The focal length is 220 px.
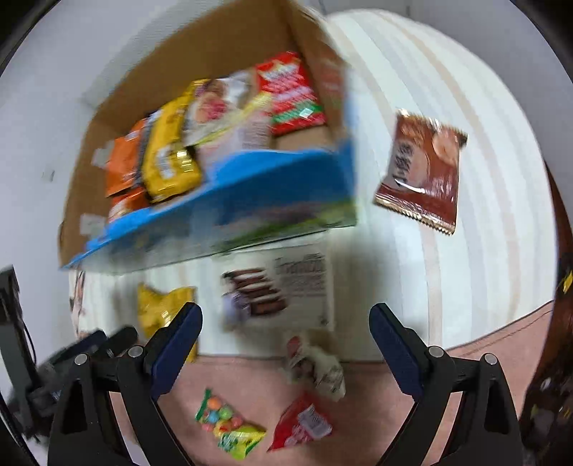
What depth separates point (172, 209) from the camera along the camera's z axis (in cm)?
8.1

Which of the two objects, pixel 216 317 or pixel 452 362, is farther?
pixel 216 317

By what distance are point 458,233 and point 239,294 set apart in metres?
0.183

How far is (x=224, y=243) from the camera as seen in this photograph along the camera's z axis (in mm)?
159

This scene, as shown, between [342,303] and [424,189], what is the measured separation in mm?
103

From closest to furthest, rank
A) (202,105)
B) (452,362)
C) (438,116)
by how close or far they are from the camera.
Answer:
(452,362) < (438,116) < (202,105)

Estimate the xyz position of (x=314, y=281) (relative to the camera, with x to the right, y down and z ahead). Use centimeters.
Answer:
(2.3, 2.9, 16.4)

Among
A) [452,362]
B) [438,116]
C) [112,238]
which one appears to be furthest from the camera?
[438,116]

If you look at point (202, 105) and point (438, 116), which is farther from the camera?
point (202, 105)

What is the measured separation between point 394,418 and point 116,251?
0.833 ft

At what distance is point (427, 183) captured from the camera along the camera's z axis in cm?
13.2

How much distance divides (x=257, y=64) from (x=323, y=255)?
0.812 feet

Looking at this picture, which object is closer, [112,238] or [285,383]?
[112,238]

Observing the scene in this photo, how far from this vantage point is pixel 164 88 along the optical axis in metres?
0.212

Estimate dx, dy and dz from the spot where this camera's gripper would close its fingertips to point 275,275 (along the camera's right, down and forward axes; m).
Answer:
(-0.008, -0.010, 0.046)

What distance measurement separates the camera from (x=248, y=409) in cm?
18.0

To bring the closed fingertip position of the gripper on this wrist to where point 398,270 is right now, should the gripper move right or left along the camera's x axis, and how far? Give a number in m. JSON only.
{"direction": "right", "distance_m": 0.079}

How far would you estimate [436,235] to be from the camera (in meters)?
0.132

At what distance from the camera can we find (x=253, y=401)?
17.8 cm

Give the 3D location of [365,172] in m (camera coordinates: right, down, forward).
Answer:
(0.062, -0.054, 0.158)

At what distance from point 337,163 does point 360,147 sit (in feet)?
0.369

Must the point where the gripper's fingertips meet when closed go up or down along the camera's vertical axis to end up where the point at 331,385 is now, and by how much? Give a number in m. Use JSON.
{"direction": "down", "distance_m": 0.073}

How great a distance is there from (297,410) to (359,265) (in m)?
0.135

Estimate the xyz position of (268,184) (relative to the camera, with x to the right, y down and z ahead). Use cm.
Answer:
(-0.6, -2.1, 7.8)

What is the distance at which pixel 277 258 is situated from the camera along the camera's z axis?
17.6 centimetres

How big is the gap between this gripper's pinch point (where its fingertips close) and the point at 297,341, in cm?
5.5

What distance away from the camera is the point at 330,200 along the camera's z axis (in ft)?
0.341
